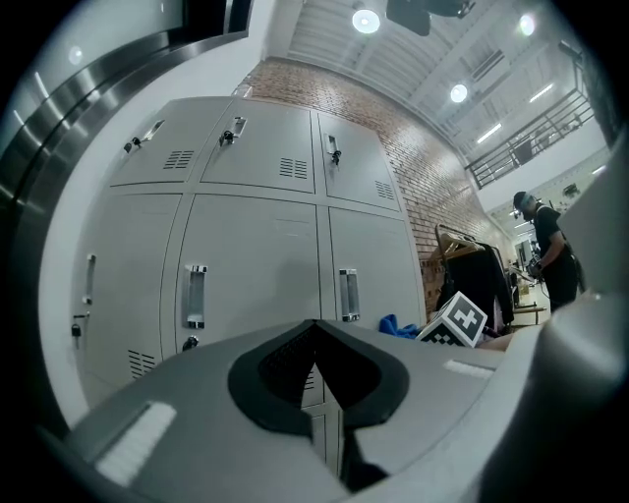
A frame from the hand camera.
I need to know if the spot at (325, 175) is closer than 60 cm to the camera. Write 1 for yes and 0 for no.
1
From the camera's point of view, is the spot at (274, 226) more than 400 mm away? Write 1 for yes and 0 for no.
0
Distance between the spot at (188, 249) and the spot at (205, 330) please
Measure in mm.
145 mm
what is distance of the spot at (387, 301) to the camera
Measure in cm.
31.8 cm
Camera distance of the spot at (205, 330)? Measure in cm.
19.4 cm
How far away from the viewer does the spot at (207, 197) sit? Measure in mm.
253 mm
